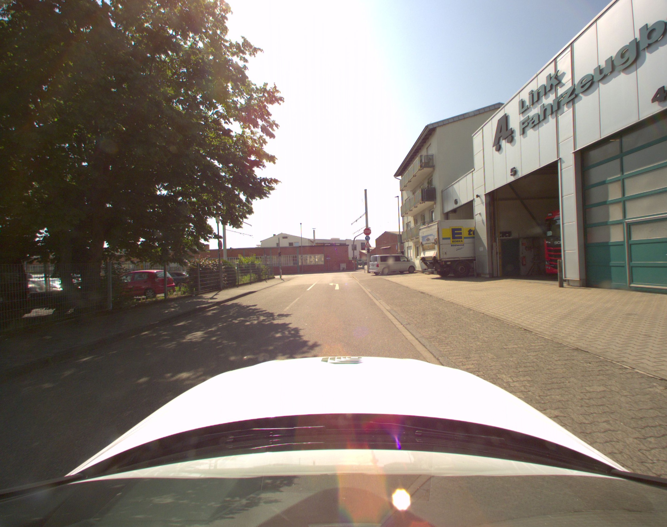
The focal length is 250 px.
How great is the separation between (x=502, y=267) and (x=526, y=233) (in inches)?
101

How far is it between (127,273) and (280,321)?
6.05m

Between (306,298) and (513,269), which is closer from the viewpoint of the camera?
(306,298)

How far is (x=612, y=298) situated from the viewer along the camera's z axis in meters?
6.54

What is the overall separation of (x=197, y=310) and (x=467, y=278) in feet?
45.6

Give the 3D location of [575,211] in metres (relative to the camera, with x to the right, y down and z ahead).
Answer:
(8.39, -1.77, 8.84)

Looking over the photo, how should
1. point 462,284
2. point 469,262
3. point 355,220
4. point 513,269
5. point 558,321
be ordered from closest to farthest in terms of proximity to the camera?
point 558,321
point 462,284
point 513,269
point 469,262
point 355,220

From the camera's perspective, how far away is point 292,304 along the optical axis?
9.32 metres

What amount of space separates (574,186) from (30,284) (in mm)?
16180

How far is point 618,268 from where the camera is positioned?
7.79m

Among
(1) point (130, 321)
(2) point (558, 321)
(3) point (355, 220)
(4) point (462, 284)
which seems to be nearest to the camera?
(2) point (558, 321)

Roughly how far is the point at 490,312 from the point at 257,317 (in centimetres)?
616

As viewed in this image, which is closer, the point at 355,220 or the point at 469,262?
the point at 469,262

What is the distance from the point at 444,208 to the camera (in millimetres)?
19743

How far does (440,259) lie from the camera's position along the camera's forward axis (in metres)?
15.5

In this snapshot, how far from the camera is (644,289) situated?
7157 mm

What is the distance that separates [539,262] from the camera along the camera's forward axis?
14.9m

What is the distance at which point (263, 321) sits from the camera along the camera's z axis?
21.8 feet

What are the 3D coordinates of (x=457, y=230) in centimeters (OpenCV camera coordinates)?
(742, -193, 1556)

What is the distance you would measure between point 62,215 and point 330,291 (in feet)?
32.2

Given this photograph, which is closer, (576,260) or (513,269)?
(576,260)

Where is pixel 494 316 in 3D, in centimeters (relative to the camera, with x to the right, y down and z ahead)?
(366, 125, 582)

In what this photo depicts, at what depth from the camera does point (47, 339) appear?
17.4ft
